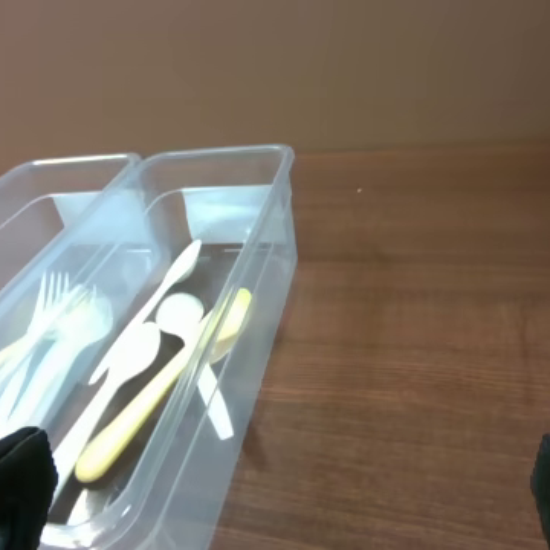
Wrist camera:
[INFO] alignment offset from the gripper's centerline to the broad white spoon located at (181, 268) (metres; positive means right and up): (-0.101, -0.105)
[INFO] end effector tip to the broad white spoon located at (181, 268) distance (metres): 0.356
